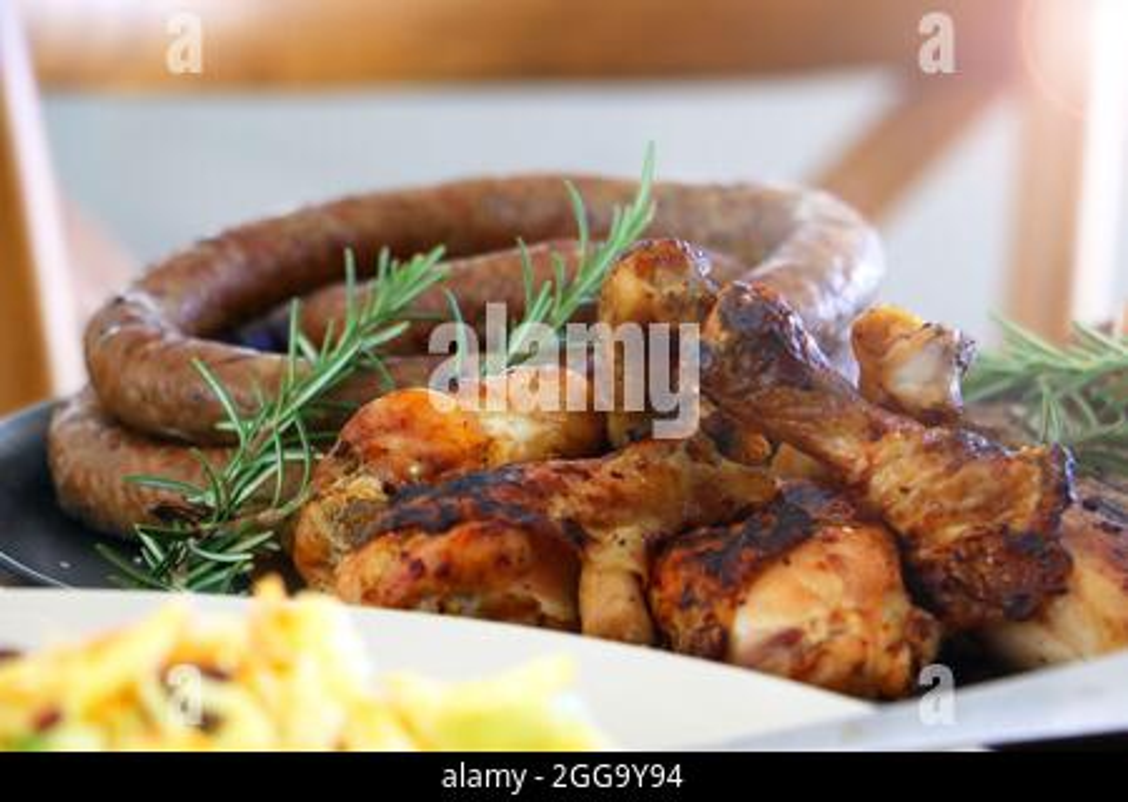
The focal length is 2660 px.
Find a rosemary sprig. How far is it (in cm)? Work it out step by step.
Location: (269, 444)
Endpoints: (156, 587), (434, 249)
Apparent size = sqrt((434 - 156)^2 + (587 - 249)^2) = 438 px
True size ≈ 11.0 cm
Depth = focal length * true size / apparent size = 2660 * 11.0 / 438 = 66.8 cm
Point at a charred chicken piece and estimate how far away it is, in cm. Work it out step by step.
Location: (547, 535)
Endpoints: (337, 580), (773, 489)
Apparent size = sqrt((773 - 337)^2 + (580 - 489)^2) = 445 px
True size ≈ 9.5 cm
Depth = focal length * true size / apparent size = 2660 * 9.5 / 445 = 56.8 cm
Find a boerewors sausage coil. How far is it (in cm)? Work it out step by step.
Location: (397, 221)
Endpoints: (58, 409), (833, 199)
Apparent size = sqrt((833 - 58)^2 + (409 - 199)^2) = 803 px
True size ≈ 24.3 cm
Depth = focal length * true size / apparent size = 2660 * 24.3 / 803 = 80.5 cm
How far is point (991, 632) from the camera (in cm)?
57.6
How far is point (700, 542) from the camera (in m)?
0.568
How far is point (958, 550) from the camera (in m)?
0.559
